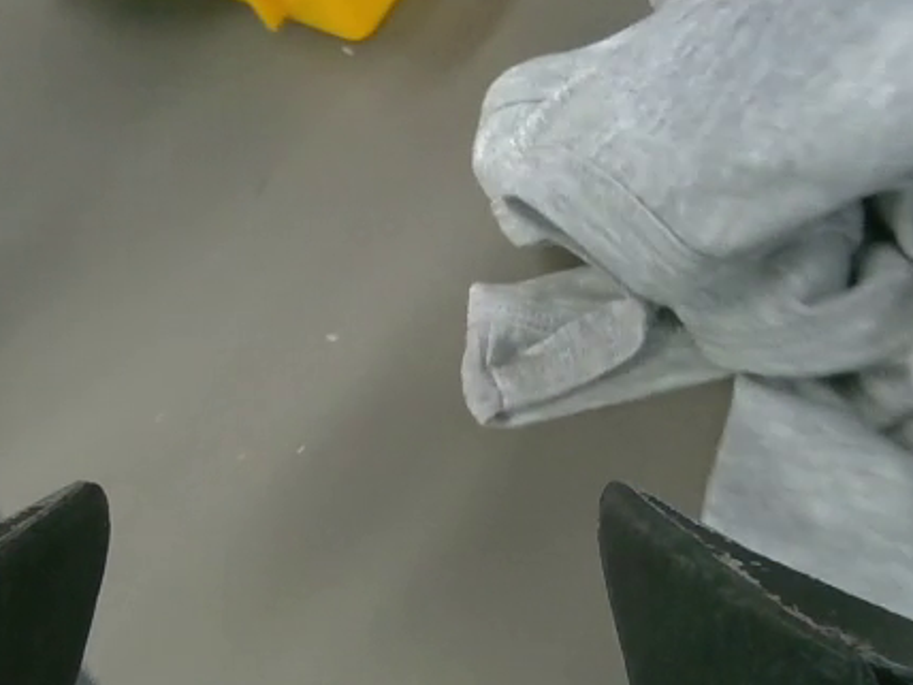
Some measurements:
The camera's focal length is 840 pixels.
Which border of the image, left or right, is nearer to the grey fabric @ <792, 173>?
right
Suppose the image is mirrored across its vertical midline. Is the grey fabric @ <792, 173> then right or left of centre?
left
